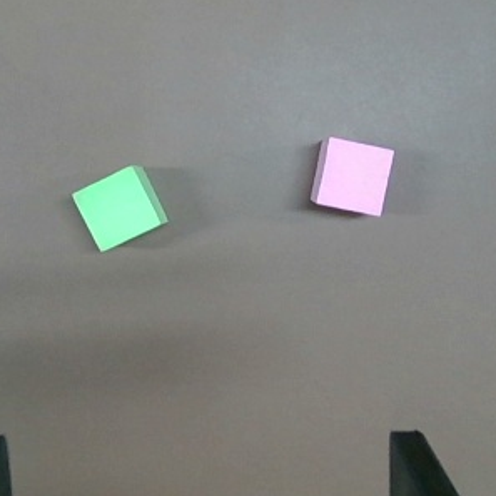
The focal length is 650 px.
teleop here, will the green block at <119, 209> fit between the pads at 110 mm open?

yep

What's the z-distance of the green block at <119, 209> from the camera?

22.7 in.

